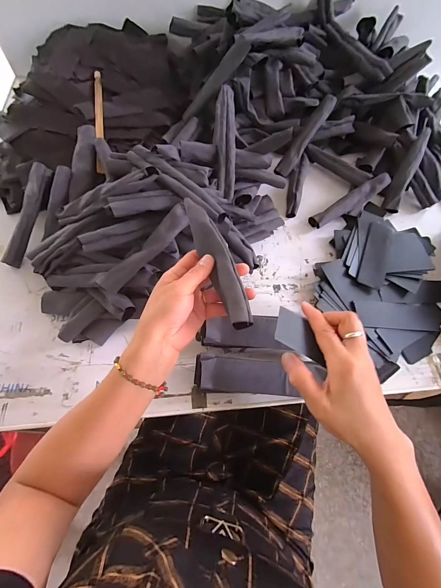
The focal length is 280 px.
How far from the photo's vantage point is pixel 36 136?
0.538 m

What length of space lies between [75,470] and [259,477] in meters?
0.321

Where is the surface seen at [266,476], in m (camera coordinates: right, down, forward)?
(0.080, 0.317, 0.491)

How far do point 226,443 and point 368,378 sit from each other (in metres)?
0.366

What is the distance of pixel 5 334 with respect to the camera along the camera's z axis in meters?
0.445

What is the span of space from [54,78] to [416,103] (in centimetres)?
77.6

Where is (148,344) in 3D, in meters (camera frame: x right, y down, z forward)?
(-0.078, 0.054, 0.306)

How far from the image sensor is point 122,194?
0.444 meters

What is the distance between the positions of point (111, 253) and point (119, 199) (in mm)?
86

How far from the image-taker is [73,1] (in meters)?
0.685

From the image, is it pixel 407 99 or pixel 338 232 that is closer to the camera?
pixel 338 232

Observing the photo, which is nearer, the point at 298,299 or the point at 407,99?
the point at 298,299

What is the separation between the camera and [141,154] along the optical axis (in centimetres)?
46.5

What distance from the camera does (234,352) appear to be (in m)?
0.456

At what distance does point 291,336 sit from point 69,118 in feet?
1.891

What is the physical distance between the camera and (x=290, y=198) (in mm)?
594

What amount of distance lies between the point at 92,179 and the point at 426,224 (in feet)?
2.257

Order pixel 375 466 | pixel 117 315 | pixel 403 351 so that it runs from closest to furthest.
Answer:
1. pixel 375 466
2. pixel 117 315
3. pixel 403 351

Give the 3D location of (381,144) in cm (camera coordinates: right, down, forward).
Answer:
(35.0, -32.5, 61.8)

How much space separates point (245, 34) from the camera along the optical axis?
572 mm

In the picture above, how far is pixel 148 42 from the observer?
68.0 centimetres

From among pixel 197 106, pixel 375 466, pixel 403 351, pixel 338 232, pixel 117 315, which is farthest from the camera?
pixel 197 106

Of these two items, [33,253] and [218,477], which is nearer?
[33,253]
